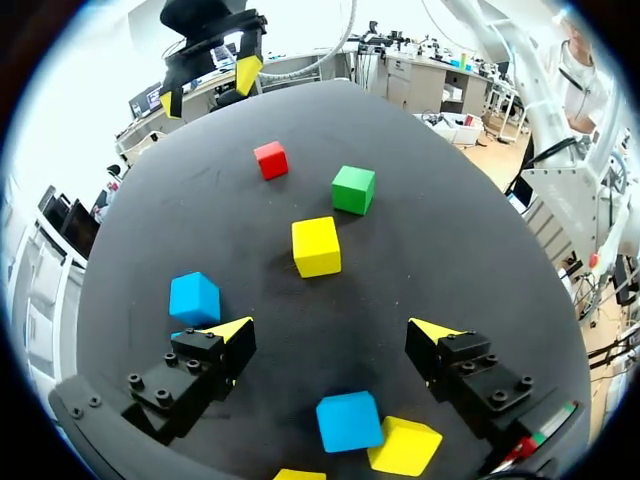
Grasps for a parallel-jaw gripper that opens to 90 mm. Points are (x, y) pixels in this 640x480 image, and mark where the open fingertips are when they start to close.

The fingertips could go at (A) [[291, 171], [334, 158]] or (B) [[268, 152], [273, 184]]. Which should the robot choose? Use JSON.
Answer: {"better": "B", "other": "finger_hits_object"}

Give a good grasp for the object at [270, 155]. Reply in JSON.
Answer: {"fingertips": [[252, 174], [293, 158]]}

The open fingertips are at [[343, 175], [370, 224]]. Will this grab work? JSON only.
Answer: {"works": true}

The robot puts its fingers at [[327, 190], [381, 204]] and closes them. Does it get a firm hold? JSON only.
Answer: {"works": true}

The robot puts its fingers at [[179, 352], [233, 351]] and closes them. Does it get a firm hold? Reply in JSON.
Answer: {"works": false, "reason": "misses"}

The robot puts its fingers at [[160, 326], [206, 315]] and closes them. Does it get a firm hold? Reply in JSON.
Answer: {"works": false, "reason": "finger_hits_object"}

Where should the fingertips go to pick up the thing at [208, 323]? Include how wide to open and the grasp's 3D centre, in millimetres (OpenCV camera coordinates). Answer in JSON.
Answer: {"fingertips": [[173, 327], [238, 312]], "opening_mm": 68, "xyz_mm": [-99, 59, 134]}

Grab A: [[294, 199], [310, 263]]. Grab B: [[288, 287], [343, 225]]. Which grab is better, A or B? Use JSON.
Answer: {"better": "B", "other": "finger_hits_object"}

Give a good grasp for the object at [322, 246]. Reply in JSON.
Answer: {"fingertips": [[284, 259], [352, 248]]}

